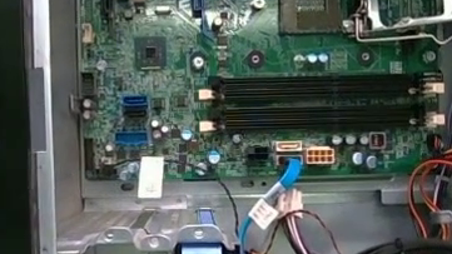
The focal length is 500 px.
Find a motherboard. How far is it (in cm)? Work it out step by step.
Position in the image: (234, 61)
Edges: (79, 14), (422, 14)
Size in pixels = 422 - 79 = 343 px
Real size ≈ 23.6 cm
Distance = focal length * real size / size in pixels = 500 * 23.6 / 343 = 34.4 cm
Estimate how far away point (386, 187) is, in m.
0.348
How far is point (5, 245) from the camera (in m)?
0.185
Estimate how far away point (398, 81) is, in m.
0.333
